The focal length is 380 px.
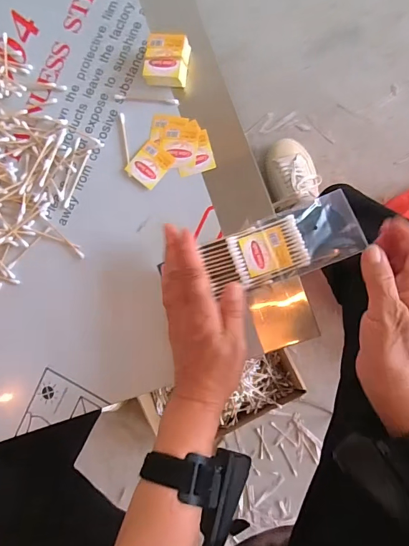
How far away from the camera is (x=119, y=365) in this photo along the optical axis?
15.56 inches

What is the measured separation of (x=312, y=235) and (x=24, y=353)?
0.333 meters

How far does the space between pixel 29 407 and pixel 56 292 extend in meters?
0.129

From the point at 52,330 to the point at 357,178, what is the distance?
69.2 centimetres

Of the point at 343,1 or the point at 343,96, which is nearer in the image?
the point at 343,96

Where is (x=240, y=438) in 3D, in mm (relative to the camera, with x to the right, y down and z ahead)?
(79, 356, 811)

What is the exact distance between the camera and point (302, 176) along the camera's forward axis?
753mm

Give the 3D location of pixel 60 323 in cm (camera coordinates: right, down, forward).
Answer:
(-15.8, 5.5, 41.0)

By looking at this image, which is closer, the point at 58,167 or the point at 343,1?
the point at 58,167

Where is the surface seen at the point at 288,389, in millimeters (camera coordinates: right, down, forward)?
(171, 236, 762)

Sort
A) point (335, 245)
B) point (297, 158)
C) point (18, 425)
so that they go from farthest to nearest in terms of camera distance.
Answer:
point (297, 158) > point (18, 425) > point (335, 245)

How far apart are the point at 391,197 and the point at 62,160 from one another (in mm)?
676

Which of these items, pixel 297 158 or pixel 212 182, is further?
pixel 297 158

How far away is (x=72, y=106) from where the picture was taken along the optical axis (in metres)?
0.423

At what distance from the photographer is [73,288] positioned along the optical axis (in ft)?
1.338

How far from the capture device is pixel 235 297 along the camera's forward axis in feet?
1.078

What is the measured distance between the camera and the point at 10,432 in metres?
0.410

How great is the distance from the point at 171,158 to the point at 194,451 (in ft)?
0.935

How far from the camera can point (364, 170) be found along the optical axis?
81.0 centimetres

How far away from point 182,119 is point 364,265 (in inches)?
9.53

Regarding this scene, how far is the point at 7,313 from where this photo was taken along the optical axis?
0.419 metres

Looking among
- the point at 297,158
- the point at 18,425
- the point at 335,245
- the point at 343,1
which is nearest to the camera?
the point at 335,245

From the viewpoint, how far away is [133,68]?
415mm
